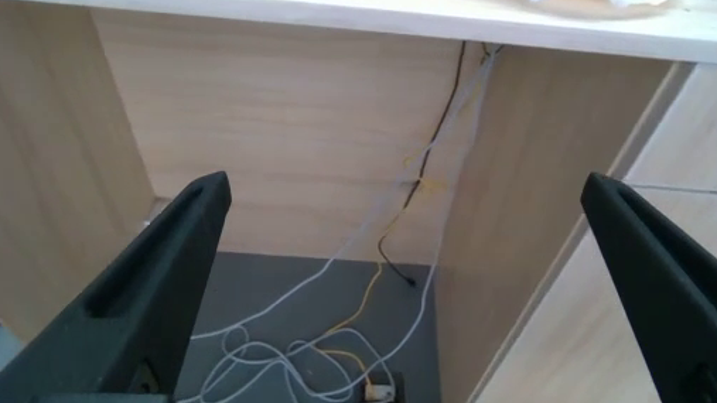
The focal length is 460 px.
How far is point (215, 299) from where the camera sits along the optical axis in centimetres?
123.2

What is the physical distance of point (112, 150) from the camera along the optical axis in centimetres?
97.3

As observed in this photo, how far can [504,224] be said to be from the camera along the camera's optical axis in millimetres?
754

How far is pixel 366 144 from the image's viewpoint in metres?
1.033

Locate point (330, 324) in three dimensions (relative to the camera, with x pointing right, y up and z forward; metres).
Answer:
(-0.069, -0.308, 1.194)

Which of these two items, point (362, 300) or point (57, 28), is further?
point (362, 300)

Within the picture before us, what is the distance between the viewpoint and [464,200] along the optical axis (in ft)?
3.314

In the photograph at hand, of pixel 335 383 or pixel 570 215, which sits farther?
pixel 335 383

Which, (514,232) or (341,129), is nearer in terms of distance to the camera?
(514,232)

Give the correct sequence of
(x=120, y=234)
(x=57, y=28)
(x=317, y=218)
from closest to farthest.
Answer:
(x=57, y=28), (x=120, y=234), (x=317, y=218)

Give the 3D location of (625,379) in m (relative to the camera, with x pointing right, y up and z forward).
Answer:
(0.422, -0.282, 0.741)

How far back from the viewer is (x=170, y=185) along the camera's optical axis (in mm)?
1164

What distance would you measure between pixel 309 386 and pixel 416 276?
1.303ft

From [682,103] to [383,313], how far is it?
939mm

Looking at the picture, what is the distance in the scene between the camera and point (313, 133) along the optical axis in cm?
102.3

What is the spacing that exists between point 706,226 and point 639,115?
0.162 metres

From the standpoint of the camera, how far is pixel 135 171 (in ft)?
3.520

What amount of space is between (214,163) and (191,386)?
0.508 metres

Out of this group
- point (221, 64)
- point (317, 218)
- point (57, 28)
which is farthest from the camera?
point (317, 218)

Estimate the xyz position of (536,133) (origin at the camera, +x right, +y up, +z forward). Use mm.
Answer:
(244, 92, 648)

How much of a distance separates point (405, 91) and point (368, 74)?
0.261ft

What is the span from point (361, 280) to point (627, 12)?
1.000 metres

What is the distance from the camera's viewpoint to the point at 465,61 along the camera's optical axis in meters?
0.870
